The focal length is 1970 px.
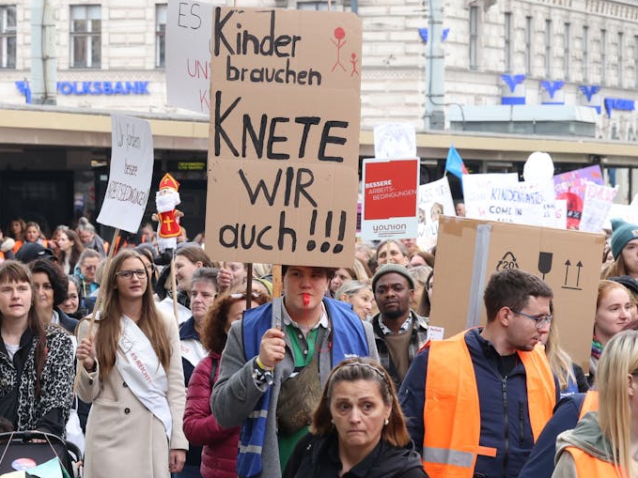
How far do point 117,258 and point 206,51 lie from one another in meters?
4.25

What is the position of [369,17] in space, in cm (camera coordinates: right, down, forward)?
(136, -592, 5284)

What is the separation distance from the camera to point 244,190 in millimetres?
7424

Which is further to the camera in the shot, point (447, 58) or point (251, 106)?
point (447, 58)

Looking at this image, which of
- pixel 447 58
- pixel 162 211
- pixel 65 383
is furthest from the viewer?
pixel 447 58

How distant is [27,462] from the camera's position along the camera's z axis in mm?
7461

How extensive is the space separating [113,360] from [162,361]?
26cm

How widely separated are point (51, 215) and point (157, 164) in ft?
8.54

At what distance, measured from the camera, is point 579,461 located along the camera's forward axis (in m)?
5.49

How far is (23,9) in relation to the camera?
55516 millimetres

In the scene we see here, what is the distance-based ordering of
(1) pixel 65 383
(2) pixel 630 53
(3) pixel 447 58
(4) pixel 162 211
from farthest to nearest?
(2) pixel 630 53 > (3) pixel 447 58 > (4) pixel 162 211 > (1) pixel 65 383

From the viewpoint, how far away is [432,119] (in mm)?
34171

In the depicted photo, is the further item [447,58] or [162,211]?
[447,58]

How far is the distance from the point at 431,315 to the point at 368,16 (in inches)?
1767

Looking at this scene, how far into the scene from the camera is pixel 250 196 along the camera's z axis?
742 cm

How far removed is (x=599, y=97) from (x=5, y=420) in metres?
57.2

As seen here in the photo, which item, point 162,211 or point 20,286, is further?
point 162,211

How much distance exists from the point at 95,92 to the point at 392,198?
130 ft

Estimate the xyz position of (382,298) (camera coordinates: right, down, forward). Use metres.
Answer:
(0.29, 0.27, 8.98)

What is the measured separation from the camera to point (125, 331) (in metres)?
8.80

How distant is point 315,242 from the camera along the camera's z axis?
7387 mm

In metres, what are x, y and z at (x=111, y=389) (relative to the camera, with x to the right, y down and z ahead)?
(-0.93, 0.67, 8.84)

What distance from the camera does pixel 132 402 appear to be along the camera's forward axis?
28.9ft
